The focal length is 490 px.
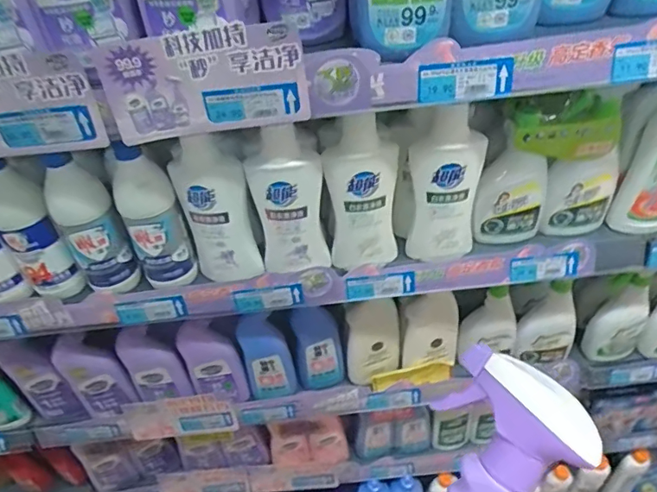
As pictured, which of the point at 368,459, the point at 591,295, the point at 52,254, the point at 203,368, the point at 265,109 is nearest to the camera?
the point at 265,109

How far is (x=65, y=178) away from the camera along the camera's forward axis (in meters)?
0.665

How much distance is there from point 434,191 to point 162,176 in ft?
1.137

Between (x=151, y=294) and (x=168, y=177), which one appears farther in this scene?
(x=151, y=294)

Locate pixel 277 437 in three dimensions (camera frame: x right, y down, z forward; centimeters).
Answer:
(-11.1, 41.2, 106.4)

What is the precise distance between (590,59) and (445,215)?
243 mm

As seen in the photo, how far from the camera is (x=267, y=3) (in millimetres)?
569

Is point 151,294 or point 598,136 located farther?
point 151,294

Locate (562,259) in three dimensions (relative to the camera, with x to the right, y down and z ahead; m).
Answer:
(0.342, 0.020, 0.723)

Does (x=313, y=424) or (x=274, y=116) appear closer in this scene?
(x=274, y=116)

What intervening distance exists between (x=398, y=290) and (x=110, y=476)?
86.9 centimetres

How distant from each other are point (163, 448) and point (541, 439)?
1.047m

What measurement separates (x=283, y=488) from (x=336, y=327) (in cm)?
52.5

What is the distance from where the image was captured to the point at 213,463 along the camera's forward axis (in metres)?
1.131

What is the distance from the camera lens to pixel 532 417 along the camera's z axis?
0.892 ft

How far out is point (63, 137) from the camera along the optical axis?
21.23 inches

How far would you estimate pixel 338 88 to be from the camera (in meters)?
0.521

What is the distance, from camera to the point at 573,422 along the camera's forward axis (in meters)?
0.267

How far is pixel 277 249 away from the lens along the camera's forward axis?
2.224 ft

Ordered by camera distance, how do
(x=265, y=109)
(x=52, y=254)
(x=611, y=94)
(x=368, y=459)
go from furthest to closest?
(x=368, y=459) → (x=52, y=254) → (x=611, y=94) → (x=265, y=109)

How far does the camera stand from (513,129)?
2.087ft

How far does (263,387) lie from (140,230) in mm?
405

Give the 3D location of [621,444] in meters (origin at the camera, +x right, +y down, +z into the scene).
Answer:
(0.678, 0.460, 1.143)
